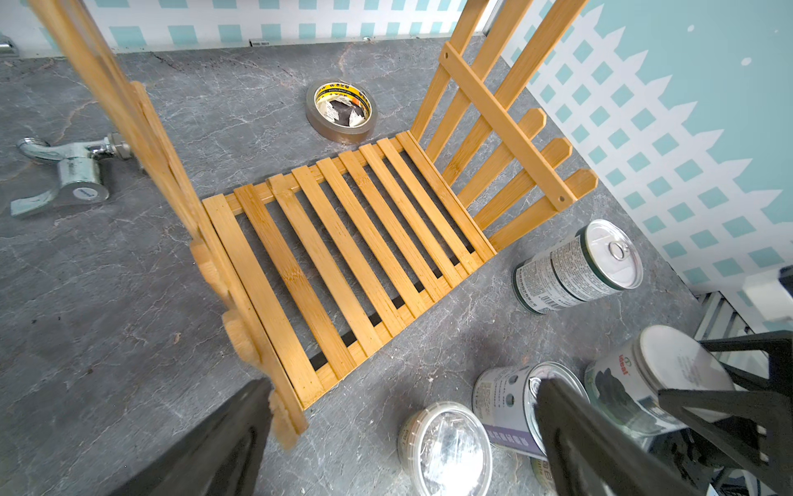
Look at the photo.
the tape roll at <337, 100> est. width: 9.8 cm
